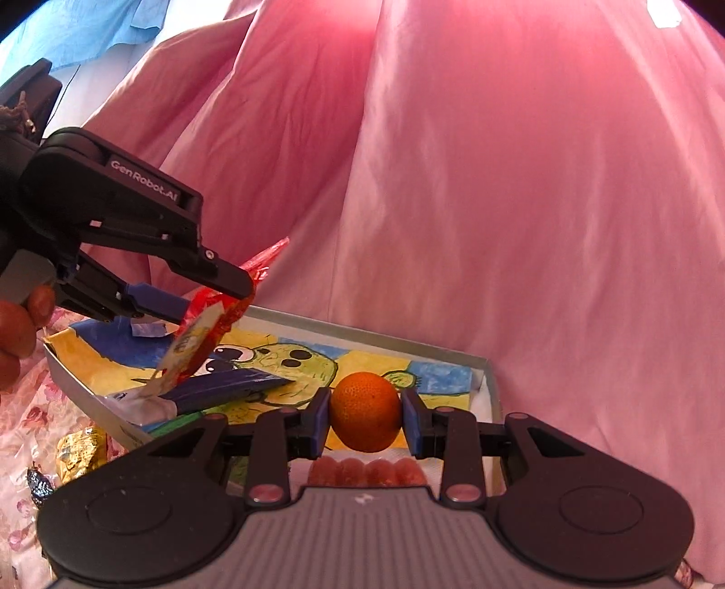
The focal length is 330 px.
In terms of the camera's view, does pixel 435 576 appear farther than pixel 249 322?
No

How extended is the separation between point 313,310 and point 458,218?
0.21m

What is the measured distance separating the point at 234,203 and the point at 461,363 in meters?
0.36

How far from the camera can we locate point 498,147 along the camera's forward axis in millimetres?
291

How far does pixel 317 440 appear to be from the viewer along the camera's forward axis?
98 mm

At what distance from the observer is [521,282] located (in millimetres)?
308

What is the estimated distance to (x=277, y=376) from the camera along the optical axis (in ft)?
0.94

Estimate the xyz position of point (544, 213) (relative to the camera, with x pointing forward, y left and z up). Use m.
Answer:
(0.295, -0.181, 0.102)

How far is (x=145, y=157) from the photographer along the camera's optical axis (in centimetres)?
35.9

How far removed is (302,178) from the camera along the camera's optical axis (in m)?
0.47

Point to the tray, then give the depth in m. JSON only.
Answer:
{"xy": [362, 333], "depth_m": 0.356}

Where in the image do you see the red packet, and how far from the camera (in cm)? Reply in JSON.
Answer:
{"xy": [204, 335], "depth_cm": 16.7}

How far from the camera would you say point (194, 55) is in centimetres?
31.3

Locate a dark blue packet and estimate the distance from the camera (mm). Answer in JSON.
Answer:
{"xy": [226, 387], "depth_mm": 229}

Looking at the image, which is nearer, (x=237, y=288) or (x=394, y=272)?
(x=237, y=288)

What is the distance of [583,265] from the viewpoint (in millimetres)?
287

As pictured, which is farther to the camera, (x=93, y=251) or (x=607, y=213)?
(x=93, y=251)

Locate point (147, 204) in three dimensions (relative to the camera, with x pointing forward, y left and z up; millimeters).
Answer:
(103, 83, 42)

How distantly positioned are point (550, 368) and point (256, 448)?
0.31 meters

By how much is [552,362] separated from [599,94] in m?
0.32

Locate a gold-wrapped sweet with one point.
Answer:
(81, 453)
